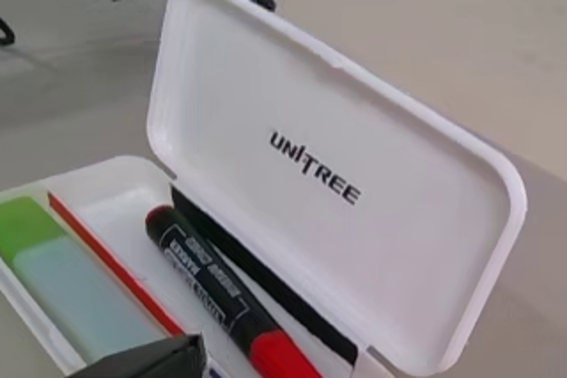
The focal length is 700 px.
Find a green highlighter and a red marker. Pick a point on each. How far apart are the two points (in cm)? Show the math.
Green highlighter: pixel (93, 313), depth ~ 25.5 cm
Red marker: pixel (279, 359), depth ~ 24.8 cm
Gap across the image ~ 7.1 cm
Depth gap = 25.5 - 24.8 = 0.7 cm
Straight-line distance = sqrt(gap across the image**2 + depth gap**2) = sqrt(7.1**2 + 0.7**2) = 7.1 cm
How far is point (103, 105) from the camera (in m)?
0.392
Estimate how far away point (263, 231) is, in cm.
29.2
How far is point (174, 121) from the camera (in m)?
0.317
